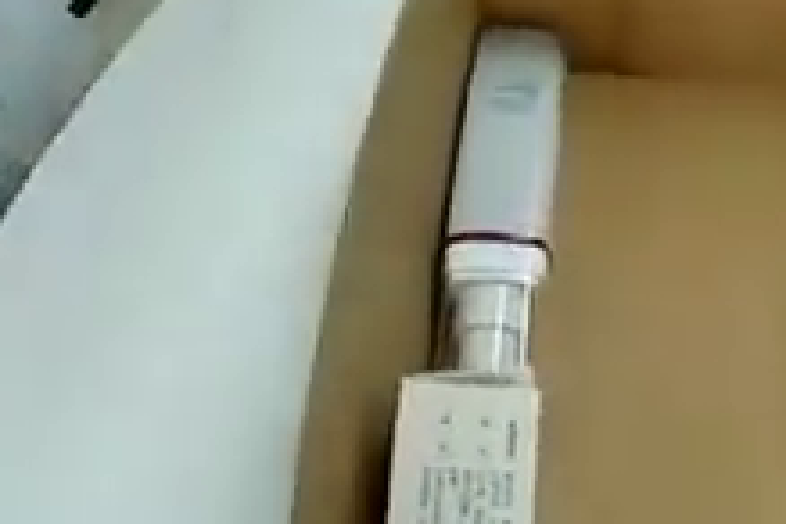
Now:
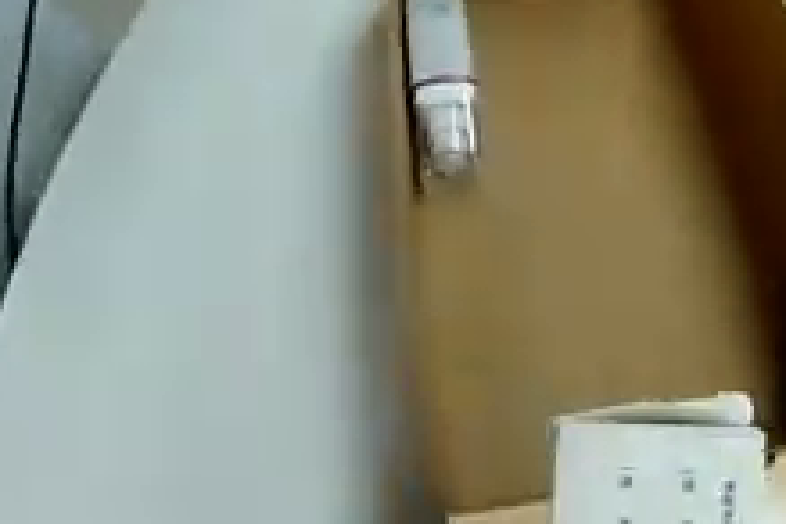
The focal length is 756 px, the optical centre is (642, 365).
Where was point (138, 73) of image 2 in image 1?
[121, 100]
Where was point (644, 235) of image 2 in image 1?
out of view
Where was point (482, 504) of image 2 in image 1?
out of view
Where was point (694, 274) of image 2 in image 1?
out of view
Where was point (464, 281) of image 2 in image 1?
out of view
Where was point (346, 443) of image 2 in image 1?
out of view
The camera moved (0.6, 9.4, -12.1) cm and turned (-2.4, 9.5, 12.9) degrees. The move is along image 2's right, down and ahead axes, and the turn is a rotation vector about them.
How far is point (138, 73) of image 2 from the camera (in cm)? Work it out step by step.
Match in image 1: (121, 100)
Lens distortion: too large to triangulate
Estimated depth ~ 31.1 cm
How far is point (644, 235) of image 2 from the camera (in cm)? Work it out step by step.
Match in image 1: out of view, so can't triangulate
Estimated depth ~ 32.2 cm
